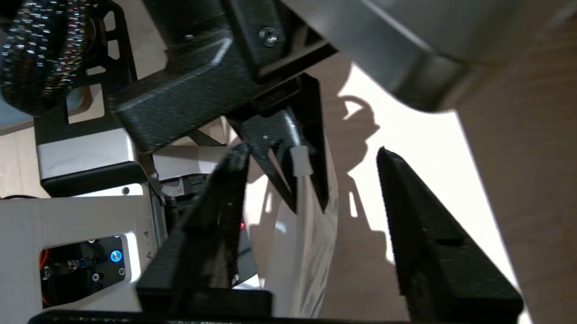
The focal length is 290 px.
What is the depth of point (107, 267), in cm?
40.7
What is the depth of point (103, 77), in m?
0.45
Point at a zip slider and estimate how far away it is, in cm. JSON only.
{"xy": [301, 161], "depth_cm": 13.3}
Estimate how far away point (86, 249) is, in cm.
41.0
